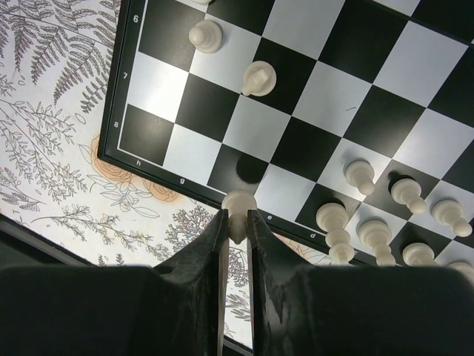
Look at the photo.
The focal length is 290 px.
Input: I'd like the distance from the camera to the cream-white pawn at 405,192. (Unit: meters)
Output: 0.165 m.
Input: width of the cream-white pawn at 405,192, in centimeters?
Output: Approximately 1.4 cm.
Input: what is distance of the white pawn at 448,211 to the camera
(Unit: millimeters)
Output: It's roughly 167 mm from the lens.
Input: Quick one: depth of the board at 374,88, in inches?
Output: It's roughly 6.0 in from the lens.
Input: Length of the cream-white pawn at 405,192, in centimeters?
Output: Roughly 2.1 cm.
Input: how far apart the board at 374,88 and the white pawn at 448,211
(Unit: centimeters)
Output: My estimate is 8.5 cm.
